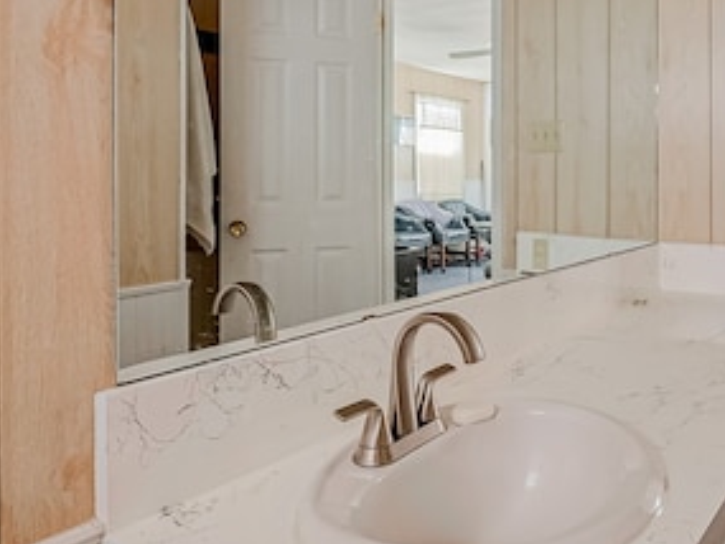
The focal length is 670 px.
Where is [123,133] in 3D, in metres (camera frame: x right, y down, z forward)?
(-0.26, -0.17, 0.85)

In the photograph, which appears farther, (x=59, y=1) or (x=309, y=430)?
(x=309, y=430)

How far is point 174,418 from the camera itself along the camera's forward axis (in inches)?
35.8

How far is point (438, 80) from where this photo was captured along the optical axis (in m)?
1.31

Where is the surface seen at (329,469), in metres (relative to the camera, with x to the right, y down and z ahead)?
(-0.03, 0.24, 0.92)

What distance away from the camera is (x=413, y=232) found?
128 centimetres

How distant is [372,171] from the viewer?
1186mm

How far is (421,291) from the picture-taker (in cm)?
127

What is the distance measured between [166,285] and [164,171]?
0.14m

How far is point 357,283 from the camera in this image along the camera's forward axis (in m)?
1.15

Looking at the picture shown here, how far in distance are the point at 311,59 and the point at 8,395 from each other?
1.93 ft

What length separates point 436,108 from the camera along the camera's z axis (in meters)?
1.31

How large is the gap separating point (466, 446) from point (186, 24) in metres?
0.70

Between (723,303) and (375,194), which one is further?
(723,303)

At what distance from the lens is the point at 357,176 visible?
1.16 metres

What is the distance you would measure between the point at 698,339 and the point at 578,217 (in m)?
0.43

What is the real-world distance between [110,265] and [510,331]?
838 millimetres

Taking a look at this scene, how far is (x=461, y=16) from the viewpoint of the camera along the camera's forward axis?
4.40ft

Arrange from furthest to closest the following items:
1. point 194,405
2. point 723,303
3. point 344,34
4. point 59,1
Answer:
point 723,303 > point 344,34 > point 194,405 > point 59,1

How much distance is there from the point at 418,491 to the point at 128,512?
13.4 inches

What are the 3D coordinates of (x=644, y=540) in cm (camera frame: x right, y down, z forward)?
(30, 28, 71)

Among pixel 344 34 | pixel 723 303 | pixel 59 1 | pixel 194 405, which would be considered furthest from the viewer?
pixel 723 303

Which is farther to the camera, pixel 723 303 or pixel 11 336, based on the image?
pixel 723 303
